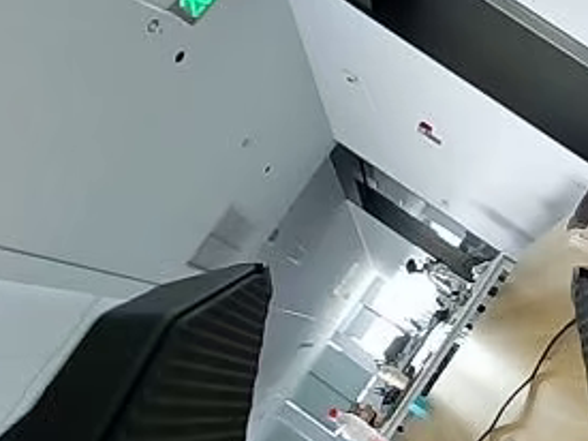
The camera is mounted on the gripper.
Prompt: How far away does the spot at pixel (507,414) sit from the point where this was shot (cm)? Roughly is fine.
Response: around 75 centimeters

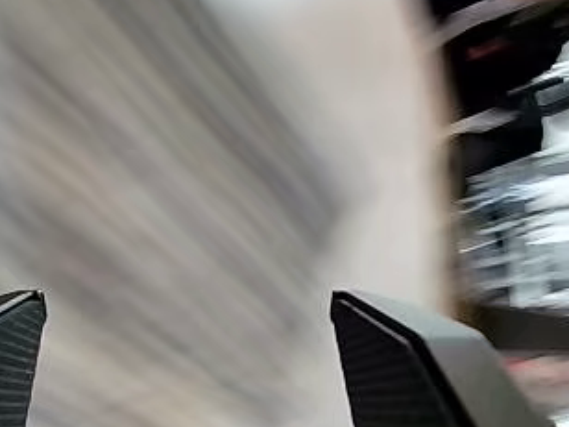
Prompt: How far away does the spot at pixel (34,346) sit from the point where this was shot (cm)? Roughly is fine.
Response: around 9 centimeters

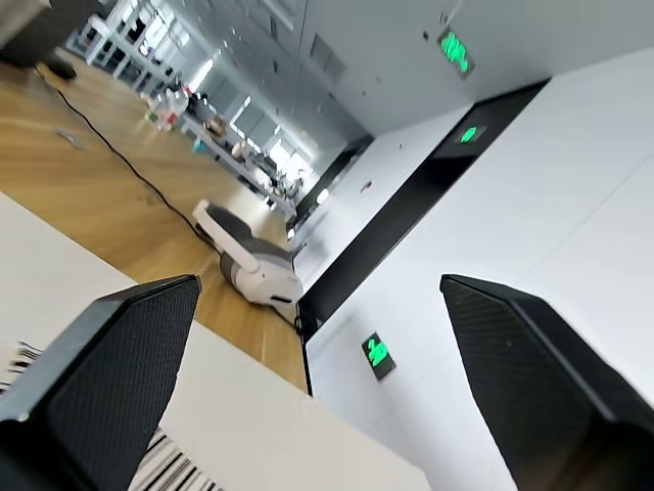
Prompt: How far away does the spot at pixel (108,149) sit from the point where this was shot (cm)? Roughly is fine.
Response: around 70 centimeters

